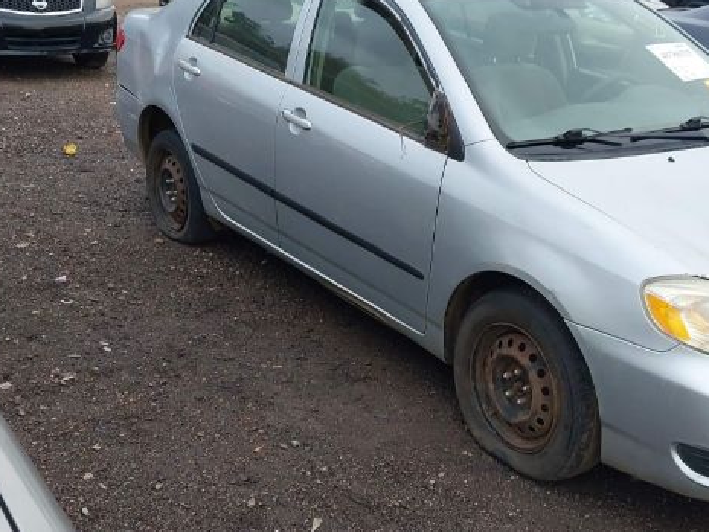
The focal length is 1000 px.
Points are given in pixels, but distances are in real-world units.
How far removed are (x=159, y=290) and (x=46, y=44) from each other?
5.60m

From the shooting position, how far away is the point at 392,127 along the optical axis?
3.75 m

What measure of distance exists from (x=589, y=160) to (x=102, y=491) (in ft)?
6.40

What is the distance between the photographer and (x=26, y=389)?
389cm

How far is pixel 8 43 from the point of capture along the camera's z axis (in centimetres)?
943

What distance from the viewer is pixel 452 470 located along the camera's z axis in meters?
3.38

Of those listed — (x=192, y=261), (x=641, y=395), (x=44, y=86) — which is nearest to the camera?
(x=641, y=395)

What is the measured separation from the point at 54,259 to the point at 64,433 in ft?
6.03

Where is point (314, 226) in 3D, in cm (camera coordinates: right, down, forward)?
(-16, -16, 413)

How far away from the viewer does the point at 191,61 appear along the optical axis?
16.1 feet

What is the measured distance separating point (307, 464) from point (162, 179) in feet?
8.14

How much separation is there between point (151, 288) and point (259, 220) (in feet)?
2.40

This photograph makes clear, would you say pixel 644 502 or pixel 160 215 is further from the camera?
pixel 160 215

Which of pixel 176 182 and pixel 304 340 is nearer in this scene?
pixel 304 340

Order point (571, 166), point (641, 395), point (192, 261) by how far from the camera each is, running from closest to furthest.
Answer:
point (641, 395), point (571, 166), point (192, 261)

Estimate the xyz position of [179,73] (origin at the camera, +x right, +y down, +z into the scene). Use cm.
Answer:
(-85, -94, 500)

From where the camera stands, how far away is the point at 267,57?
14.7 feet

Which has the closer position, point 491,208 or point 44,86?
point 491,208

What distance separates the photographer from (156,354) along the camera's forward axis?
4.21 metres

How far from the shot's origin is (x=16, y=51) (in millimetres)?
9502

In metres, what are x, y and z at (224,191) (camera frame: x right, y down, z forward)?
(-0.60, -0.35, 4.77)

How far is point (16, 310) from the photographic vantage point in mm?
4625

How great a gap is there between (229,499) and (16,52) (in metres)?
7.35
